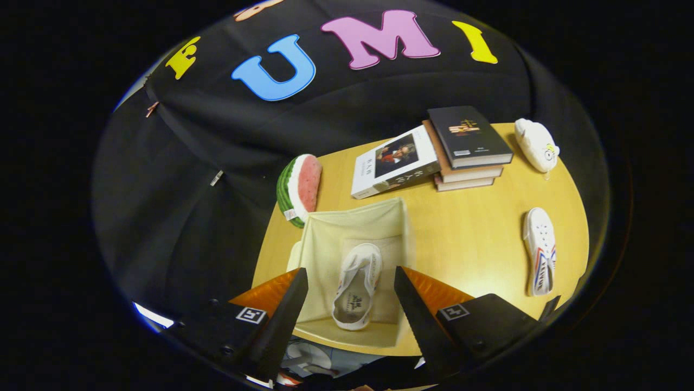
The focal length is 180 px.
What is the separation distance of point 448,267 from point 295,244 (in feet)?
1.52

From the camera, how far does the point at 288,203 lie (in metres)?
0.51

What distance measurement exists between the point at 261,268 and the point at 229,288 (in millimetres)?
402

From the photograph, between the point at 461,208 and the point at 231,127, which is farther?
the point at 231,127

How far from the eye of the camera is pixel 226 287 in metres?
0.67

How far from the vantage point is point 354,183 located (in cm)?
53.8

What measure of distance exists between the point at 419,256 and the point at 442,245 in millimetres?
61

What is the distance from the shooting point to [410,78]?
48.1cm

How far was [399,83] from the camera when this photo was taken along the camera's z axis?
51.1 centimetres

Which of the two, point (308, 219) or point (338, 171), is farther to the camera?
point (338, 171)

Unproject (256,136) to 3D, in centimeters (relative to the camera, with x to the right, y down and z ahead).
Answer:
(-45.1, -36.0, 69.9)

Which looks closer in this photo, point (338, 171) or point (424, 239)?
point (424, 239)

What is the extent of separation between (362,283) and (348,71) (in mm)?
768

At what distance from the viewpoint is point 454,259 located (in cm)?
33.1

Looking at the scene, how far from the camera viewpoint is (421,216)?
43.0 cm

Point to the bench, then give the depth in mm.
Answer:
(472, 233), 342 mm

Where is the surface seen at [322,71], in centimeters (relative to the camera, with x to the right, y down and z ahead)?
(-10.6, -54.7, 47.3)

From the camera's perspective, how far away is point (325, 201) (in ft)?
2.03
